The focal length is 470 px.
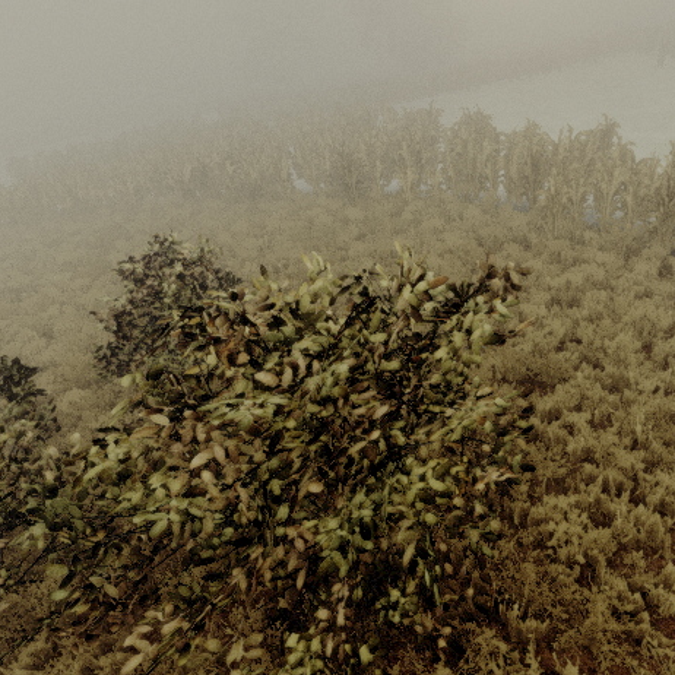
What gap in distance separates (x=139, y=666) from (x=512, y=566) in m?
3.67

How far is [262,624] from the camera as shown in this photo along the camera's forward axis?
15.4ft

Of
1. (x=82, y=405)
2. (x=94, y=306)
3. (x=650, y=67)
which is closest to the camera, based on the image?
(x=82, y=405)

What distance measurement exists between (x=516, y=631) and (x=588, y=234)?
8624 mm

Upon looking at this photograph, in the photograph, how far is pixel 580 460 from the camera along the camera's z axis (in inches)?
222

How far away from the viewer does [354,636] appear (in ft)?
15.3

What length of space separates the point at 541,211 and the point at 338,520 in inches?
442

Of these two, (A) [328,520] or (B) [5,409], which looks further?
(B) [5,409]

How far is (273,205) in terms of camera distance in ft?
59.0

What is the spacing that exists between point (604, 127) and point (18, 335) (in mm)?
17753

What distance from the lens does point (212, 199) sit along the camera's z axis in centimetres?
1875

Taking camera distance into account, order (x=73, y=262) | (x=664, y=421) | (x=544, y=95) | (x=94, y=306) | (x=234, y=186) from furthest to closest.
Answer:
1. (x=544, y=95)
2. (x=234, y=186)
3. (x=73, y=262)
4. (x=94, y=306)
5. (x=664, y=421)

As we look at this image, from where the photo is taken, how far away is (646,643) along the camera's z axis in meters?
3.83

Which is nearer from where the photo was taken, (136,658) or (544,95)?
(136,658)

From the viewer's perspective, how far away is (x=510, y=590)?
4.33 metres

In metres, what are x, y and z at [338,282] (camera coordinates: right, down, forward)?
(0.03, -0.44, 3.81)

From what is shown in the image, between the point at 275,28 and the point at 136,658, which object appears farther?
the point at 275,28

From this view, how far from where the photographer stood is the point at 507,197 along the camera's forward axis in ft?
46.3

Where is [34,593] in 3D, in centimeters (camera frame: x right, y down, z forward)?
(-327, 281, 552)

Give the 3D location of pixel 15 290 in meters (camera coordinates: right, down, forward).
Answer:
(-9.53, -1.42, 15.22)

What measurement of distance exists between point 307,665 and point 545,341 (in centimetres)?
574
